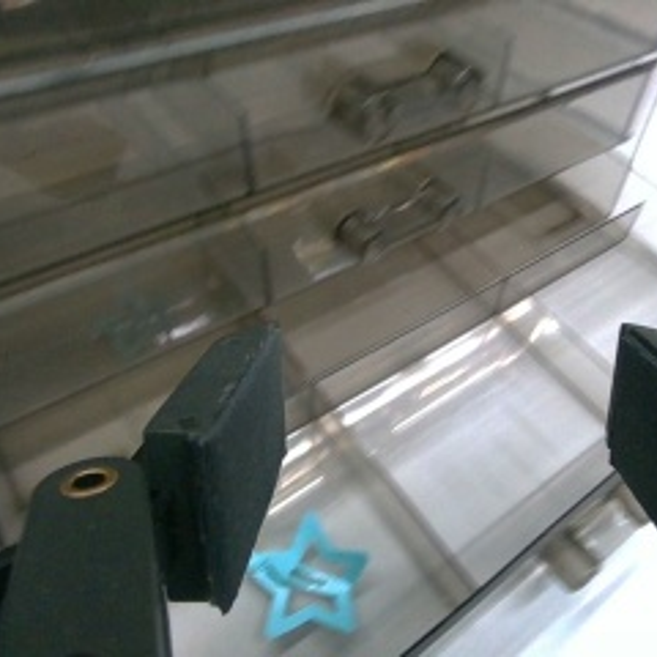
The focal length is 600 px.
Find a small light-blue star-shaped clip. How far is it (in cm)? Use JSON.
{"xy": [283, 573], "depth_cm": 14.3}
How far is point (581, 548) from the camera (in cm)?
13.7
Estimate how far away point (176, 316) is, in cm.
13.4
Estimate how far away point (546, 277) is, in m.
0.221
